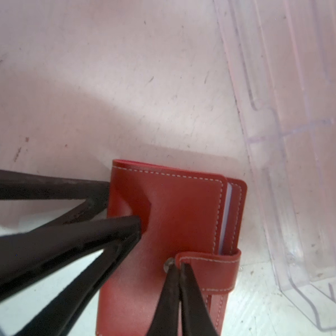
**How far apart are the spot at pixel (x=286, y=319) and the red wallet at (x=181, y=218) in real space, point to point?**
0.107 m.

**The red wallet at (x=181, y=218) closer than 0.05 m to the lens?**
No.

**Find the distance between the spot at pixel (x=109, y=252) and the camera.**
0.091 m.

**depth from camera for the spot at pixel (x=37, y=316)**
0.078 m.

